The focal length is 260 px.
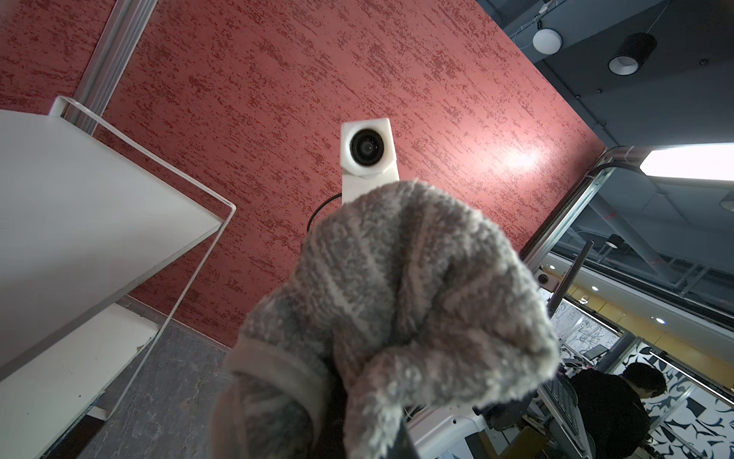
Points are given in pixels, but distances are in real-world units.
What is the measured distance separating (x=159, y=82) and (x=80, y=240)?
509 mm

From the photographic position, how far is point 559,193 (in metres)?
0.685

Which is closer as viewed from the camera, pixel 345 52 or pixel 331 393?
pixel 331 393

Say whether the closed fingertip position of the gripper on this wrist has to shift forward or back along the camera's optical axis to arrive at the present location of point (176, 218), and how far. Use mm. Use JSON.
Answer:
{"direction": "forward", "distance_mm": 177}

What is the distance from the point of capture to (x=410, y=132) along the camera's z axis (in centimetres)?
60.6

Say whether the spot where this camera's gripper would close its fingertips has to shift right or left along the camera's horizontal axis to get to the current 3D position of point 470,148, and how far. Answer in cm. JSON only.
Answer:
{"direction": "right", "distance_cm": 26.1}

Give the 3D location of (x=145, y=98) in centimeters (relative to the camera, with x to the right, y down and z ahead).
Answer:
(-45.4, -25.1, 53.3)

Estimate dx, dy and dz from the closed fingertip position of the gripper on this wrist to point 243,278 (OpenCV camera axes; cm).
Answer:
(-30.4, 6.9, 55.1)

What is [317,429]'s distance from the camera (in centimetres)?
6.6

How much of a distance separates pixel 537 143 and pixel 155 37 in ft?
2.870

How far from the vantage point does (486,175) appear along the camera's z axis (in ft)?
2.134

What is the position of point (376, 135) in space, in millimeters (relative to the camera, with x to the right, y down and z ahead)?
(8, -55, 165)

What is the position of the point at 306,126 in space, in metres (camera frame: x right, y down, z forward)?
(-0.130, -0.212, 0.580)

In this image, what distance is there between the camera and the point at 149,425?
409 mm

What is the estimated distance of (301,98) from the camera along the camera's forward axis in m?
0.565

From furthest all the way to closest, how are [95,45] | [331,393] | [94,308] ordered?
1. [95,45]
2. [94,308]
3. [331,393]

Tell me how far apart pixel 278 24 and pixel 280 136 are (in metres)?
0.205

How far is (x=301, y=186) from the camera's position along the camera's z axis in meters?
0.609

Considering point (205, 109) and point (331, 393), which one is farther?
point (205, 109)

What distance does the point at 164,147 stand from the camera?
559mm

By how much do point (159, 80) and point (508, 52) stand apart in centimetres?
76.0

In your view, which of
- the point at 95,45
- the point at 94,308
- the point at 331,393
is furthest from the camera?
the point at 95,45

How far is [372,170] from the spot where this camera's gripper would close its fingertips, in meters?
0.112

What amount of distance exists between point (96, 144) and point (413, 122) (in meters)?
0.539

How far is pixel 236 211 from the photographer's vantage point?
607mm

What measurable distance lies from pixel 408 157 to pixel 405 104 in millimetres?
111
